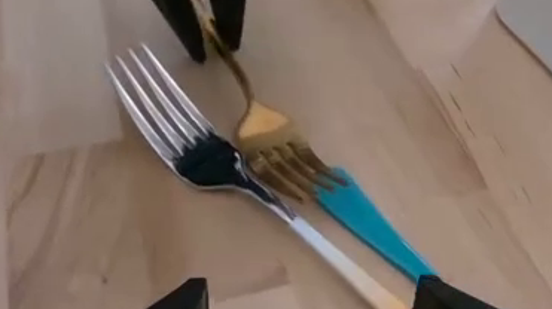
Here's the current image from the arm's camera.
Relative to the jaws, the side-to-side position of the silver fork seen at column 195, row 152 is 41 mm to the left.
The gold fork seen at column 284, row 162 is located 93 mm from the end effector's fingertips.
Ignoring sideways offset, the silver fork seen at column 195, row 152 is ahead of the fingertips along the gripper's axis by 93 mm.
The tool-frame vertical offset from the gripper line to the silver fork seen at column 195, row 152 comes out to 11 mm up.
